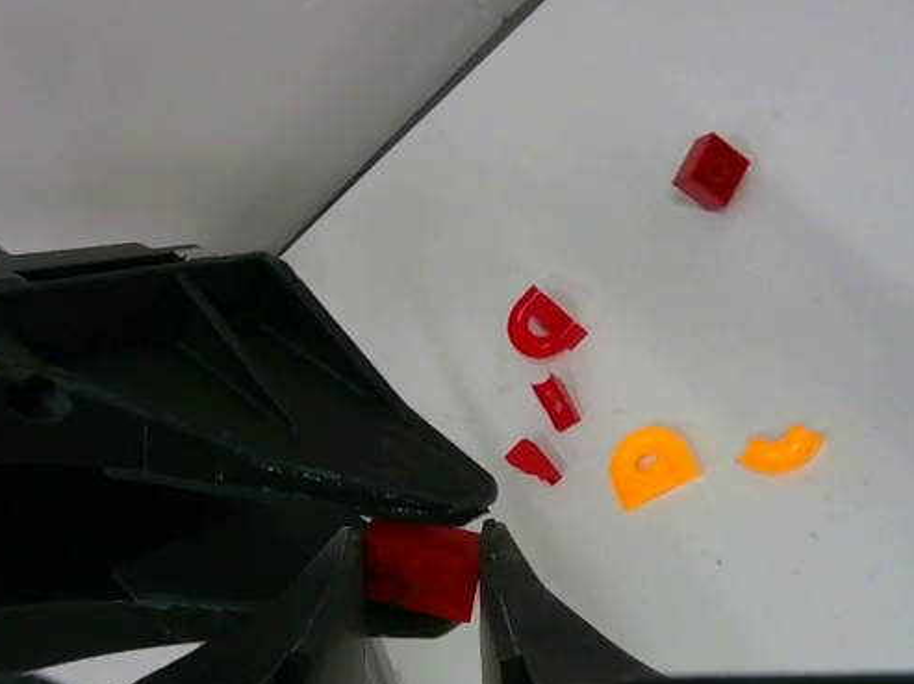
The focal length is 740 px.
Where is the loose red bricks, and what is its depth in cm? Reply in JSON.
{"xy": [547, 327], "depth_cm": 48.0}
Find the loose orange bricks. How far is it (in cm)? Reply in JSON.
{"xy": [657, 464], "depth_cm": 41.8}
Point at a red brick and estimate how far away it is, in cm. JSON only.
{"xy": [423, 570], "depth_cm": 14.1}
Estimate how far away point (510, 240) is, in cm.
53.6
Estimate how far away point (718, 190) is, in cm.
43.8
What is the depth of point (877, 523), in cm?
35.1
